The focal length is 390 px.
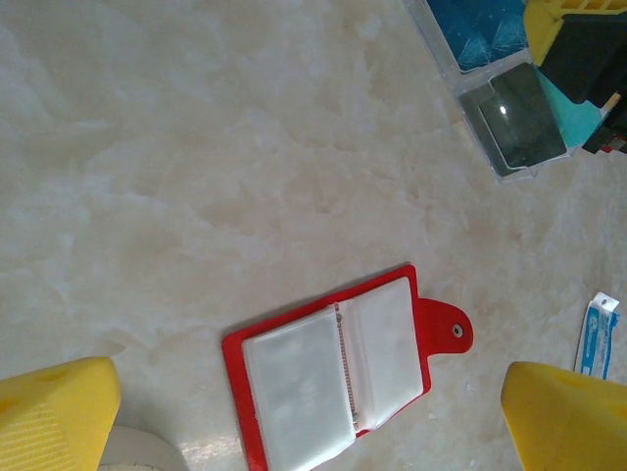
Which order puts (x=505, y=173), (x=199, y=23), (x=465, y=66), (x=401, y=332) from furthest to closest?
1. (x=505, y=173)
2. (x=465, y=66)
3. (x=401, y=332)
4. (x=199, y=23)

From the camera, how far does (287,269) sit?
9.48 inches

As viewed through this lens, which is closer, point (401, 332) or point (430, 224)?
point (401, 332)

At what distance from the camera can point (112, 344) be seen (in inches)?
7.42

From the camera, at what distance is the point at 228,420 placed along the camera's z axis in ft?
0.728

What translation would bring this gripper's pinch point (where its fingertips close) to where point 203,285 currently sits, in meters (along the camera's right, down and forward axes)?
(-0.058, -0.009, 0.119)

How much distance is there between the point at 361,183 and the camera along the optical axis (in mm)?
271

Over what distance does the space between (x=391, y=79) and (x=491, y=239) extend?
0.176 meters

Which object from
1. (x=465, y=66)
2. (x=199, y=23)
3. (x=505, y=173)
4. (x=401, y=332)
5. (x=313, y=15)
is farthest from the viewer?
(x=505, y=173)

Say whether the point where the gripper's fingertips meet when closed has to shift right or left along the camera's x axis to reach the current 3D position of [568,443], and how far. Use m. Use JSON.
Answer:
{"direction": "right", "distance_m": 0.048}

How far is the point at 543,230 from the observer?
15.99 inches

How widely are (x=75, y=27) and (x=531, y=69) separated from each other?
305mm

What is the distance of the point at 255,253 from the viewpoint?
0.229m

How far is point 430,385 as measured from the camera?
1.011ft

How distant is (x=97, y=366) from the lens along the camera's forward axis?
8.6 cm

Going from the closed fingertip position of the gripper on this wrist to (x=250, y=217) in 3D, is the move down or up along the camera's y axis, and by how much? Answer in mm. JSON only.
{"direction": "up", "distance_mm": 47}

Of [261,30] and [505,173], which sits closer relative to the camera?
[261,30]

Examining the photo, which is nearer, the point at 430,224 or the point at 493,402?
the point at 430,224

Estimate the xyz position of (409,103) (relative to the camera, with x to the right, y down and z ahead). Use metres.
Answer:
(0.079, -0.104, 0.295)

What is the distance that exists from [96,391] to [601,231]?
0.579 metres

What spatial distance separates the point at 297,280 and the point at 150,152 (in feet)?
0.370

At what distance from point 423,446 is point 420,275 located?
141 millimetres

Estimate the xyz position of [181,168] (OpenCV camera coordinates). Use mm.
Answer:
(-67, -37, 205)

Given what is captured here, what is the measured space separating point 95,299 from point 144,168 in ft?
0.225

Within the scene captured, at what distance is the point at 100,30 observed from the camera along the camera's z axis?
0.182 meters

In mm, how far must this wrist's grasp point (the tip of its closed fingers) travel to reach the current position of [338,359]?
164

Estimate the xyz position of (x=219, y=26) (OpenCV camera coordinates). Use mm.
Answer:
(-49, -118, 214)
